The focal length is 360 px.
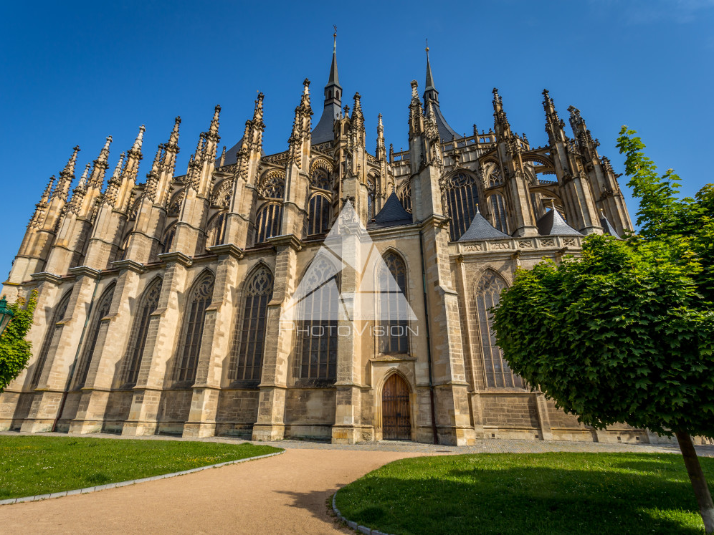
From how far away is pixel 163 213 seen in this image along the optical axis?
2382 cm

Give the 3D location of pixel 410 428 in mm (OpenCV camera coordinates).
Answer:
(2111, 6420, 14278)

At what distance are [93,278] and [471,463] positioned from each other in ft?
79.7

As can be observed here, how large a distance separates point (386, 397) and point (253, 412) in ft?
20.0

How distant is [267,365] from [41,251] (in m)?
24.3

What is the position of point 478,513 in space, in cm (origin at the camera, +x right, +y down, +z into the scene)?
(161, 327, 480)

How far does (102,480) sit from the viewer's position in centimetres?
649

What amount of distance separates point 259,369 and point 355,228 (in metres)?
8.19

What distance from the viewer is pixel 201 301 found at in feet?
64.3

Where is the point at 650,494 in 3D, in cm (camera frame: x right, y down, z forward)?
(457, 354, 569)

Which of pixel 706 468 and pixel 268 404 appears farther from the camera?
pixel 268 404

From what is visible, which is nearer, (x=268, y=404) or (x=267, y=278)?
(x=268, y=404)

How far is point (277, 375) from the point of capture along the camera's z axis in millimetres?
15356

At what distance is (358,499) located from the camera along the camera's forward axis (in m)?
5.51

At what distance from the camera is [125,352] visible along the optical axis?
64.1 ft

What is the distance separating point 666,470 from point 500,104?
25648 mm

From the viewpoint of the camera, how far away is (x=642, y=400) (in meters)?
4.79

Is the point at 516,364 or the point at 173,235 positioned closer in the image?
the point at 516,364

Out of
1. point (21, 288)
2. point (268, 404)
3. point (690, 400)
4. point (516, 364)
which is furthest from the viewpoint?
point (21, 288)

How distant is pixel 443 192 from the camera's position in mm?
28020

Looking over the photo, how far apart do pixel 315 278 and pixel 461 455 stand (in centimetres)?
1053

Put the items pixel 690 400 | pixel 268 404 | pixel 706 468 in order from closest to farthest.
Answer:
pixel 690 400, pixel 706 468, pixel 268 404

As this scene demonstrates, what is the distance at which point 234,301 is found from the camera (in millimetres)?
18594
